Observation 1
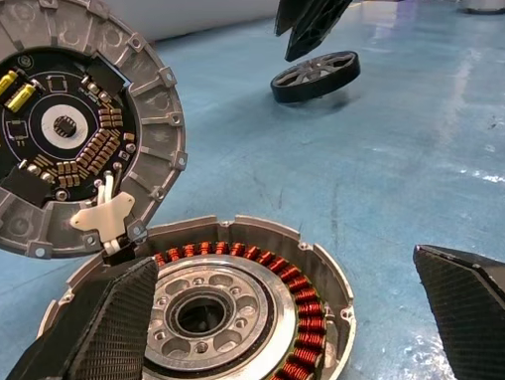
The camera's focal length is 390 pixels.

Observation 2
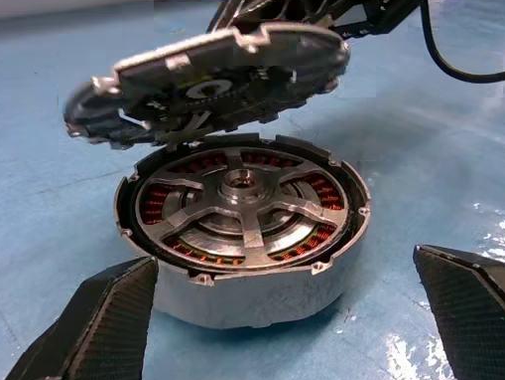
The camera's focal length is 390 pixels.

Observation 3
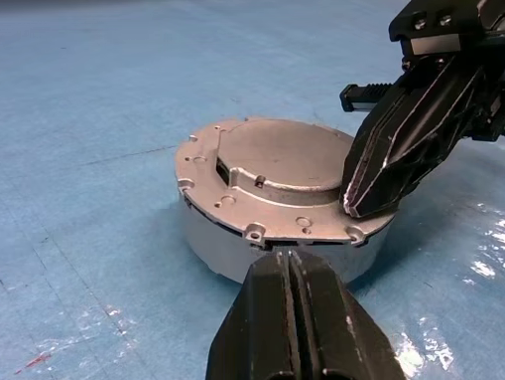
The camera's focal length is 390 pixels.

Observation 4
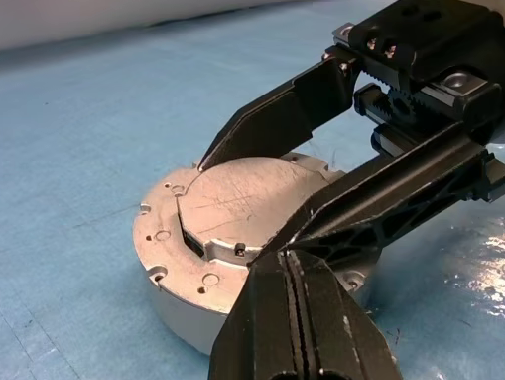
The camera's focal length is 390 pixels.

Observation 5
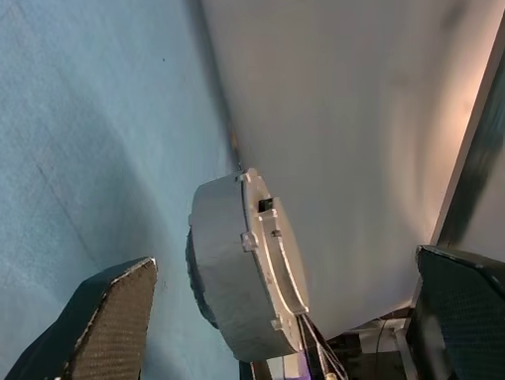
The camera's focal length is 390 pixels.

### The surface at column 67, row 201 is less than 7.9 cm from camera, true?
no

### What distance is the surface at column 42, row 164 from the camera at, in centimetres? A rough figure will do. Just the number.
15

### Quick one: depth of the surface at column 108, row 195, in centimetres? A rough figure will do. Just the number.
20

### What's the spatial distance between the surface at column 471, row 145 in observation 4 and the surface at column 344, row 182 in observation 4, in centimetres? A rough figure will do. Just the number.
4

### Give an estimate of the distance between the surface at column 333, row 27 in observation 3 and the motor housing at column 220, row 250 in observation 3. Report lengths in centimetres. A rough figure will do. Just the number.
44

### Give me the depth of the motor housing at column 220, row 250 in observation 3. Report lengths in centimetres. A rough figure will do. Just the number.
14

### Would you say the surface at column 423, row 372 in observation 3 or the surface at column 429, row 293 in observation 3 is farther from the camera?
surface at column 429, row 293 in observation 3

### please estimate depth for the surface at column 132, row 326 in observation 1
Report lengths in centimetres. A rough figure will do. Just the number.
9

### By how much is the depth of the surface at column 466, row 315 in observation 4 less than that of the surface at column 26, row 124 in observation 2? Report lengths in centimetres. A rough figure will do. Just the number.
10

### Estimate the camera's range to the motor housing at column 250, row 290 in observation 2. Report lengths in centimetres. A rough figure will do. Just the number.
11

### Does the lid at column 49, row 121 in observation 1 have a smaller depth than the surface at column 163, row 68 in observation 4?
yes

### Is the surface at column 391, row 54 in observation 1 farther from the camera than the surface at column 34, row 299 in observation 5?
yes

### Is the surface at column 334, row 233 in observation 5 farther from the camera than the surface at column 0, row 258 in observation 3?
yes

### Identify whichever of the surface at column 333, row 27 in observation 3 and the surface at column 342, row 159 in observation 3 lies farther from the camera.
surface at column 333, row 27 in observation 3

